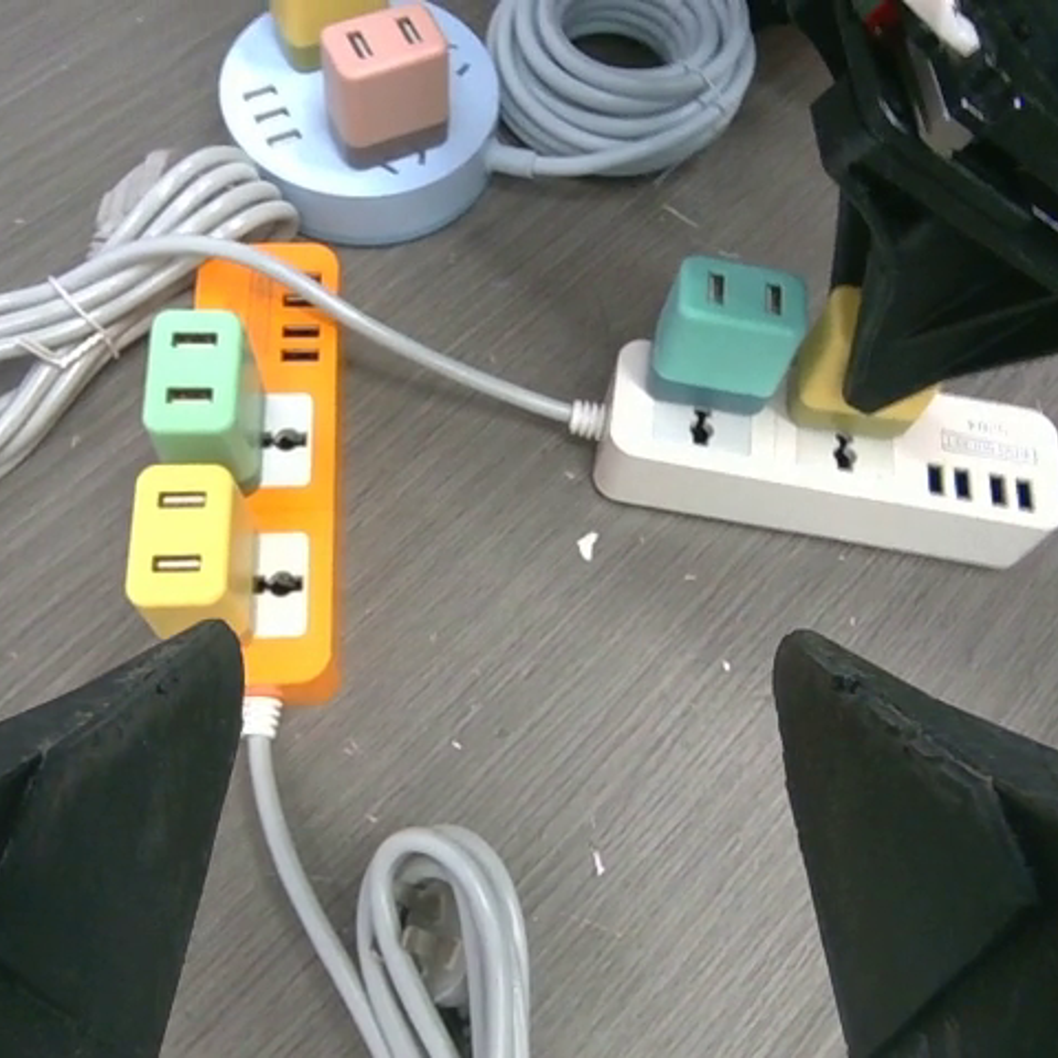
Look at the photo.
### To reach the teal plug at (732, 320), which vertical direction in the picture must the white socket strip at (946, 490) travel?
[1] down
[2] up
2

### Compared with 2 centimeters, is the teal plug at (732, 320) wider?
[1] Yes
[2] No
1

### Left or right: in which direction does the yellow plug at (195, 530) need to move to be horizontally centred, with the camera kept still?
[1] right
[2] left
1

### Moving the white socket strip horizontally to reach the teal plug at (732, 320): right or left?
[1] left
[2] right
1

### Compared with the yellow plug at (195, 530), is the teal plug at (732, 320) down or up in the picture?
[1] up
[2] down
1

